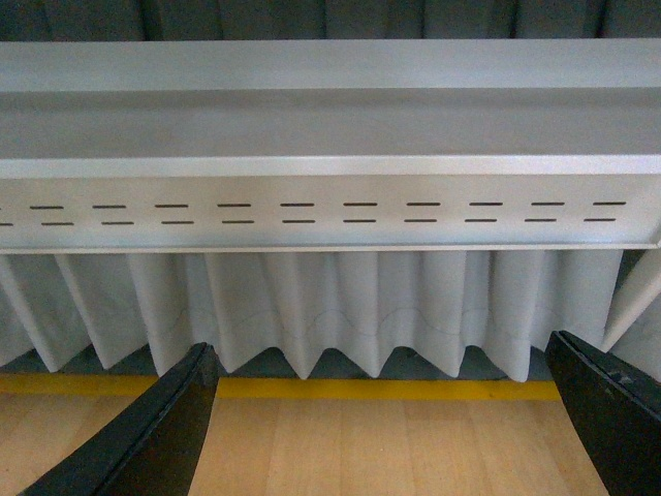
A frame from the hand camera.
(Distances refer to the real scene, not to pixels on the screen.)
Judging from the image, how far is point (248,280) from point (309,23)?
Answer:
Straight line: 0.430 metres.
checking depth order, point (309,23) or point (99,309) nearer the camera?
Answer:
Point (309,23) is closer.
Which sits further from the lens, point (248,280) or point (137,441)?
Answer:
Point (248,280), by depth.
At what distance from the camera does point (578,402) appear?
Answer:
It's about 0.088 metres away.
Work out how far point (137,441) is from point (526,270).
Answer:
Estimated: 0.697 metres.
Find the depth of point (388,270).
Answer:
Looks like 0.745 metres.
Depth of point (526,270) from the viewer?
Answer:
Its depth is about 0.671 metres.
